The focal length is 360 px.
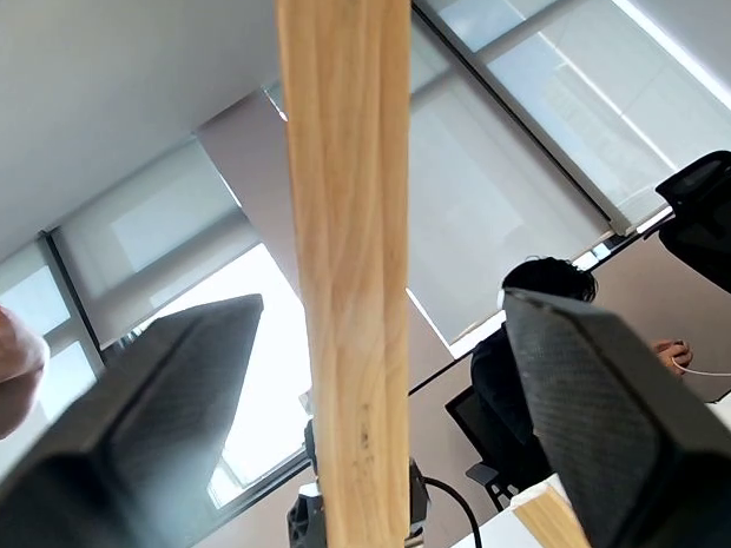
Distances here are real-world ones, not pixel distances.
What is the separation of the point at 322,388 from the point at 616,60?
294.8cm

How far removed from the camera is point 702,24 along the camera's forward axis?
1894 millimetres

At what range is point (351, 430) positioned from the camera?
0.083m

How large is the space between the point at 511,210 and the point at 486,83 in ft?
2.819

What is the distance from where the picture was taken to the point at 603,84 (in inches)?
86.30

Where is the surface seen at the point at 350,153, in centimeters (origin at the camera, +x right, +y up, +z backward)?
(-0.3, 2.1, -6.4)

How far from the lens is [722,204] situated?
1215 mm

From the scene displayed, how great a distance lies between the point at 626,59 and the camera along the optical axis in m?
2.199

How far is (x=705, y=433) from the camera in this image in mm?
45

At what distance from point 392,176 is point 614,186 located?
2.467 meters

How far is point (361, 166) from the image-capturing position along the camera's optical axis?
65mm

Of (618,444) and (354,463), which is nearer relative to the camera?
(618,444)

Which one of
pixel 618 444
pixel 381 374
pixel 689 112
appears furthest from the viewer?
pixel 689 112

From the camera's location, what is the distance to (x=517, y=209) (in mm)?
2105

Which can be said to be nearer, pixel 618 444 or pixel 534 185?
pixel 618 444

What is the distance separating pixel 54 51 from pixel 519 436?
2.374 meters

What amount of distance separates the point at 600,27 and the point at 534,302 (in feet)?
10.007

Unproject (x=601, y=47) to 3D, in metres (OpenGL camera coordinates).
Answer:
(1.466, 1.403, -2.244)

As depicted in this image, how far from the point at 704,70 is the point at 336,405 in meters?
2.999

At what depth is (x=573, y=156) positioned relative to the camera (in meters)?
2.121

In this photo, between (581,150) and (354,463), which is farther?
(581,150)

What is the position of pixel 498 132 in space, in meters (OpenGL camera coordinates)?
(0.817, 0.869, -2.233)

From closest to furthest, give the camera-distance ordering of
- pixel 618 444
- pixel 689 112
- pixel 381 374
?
pixel 618 444
pixel 381 374
pixel 689 112
